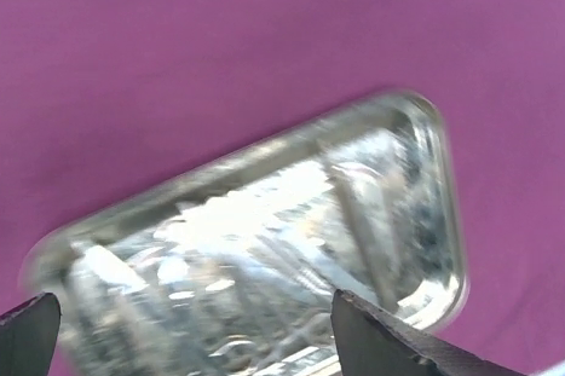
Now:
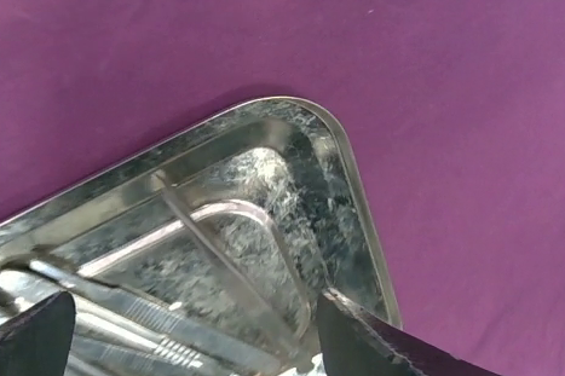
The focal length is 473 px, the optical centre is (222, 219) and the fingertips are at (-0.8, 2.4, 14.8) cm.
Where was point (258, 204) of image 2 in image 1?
[376, 170]
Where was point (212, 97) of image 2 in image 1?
[363, 88]
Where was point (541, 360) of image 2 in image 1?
[561, 333]
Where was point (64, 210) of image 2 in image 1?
[257, 156]
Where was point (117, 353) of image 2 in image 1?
[270, 276]
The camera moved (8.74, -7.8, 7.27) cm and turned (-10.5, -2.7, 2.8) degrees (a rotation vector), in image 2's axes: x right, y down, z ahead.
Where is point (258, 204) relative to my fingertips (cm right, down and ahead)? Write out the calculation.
Same point in image 1: (376, 170)
Lens distortion: small
With the camera's turn undone = (376, 170) rotated by (10.5, 2.7, -2.8) degrees = (403, 69)
Parallax in x = 403 - 258 = 145 px
Pixels from centre = 403 - 222 = 181 px
Depth = (focal length × move right - pixels from centre × move ahead) / parallax = (473 × 8.74 - 181 × 7.27) / 145 = (4134.02 - 1315.87) / 145 = 2818.15 / 145 = 19.4 cm
Right of the camera = (x - centre x) × depth / focal length = (258 - 222) × 19.4 / 473 = 1.5 cm
Down from the camera = (y - centre y) × depth / focal length = (204 - 219) × 19.4 / 473 = -0.6 cm
Offset = (right, down, depth) - fingertips = (1.5, -0.6, 19.4) - (-0.8, 2.4, 14.8) = (2.3, -3.0, 4.6) cm
Would the fingertips close on that exact spot? no
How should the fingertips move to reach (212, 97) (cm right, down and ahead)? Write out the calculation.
Same point in image 1: (363, 88)
Lens distortion: small
With the camera's turn undone = (363, 88) rotated by (10.5, 2.7, -2.8) degrees = (390, -23)
Parallax in x = 390 - 212 = 178 px
Pixels from centre = 390 - 222 = 168 px
Depth = (focal length × move right - pixels from centre × move ahead) / parallax = (473 × 8.74 - 168 × 7.27) / 178 = (4134.02 - 1221.36) / 178 = 2912.66 / 178 = 16.4 cm
Right of the camera = (x - centre x) × depth / focal length = (212 - 222) × 16.4 / 473 = -0.3 cm
Down from the camera = (y - centre y) × depth / focal length = (97 - 219) × 16.4 / 473 = -4.2 cm
Offset = (right, down, depth) - fingertips = (-0.3, -4.2, 16.4) - (-0.8, 2.4, 14.8) = (0.5, -6.6, 1.6) cm
Would the fingertips close on that exact spot? no
